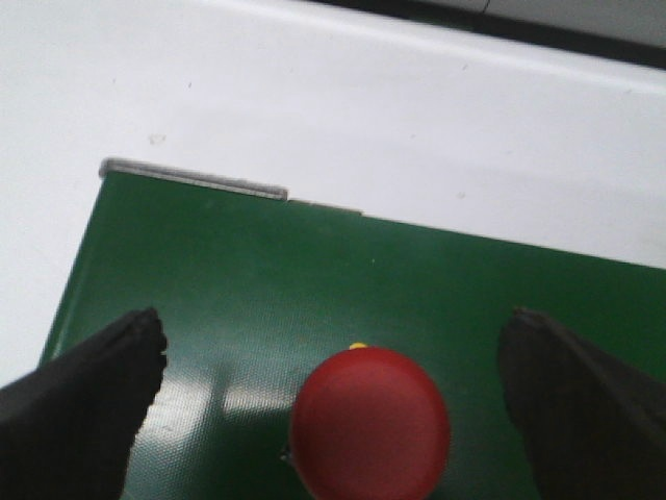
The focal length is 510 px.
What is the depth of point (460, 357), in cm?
20.2
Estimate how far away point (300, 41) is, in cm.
33.4
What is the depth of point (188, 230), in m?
0.21
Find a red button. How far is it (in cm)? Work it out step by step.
Pixel: (368, 432)
Endpoints: (290, 423), (449, 423)
Apparent size = 449 − 290 = 159 px
True size ≈ 3.8 cm
Distance = focal length × true size / apparent size = 510 × 3.8 / 159 = 12.2 cm
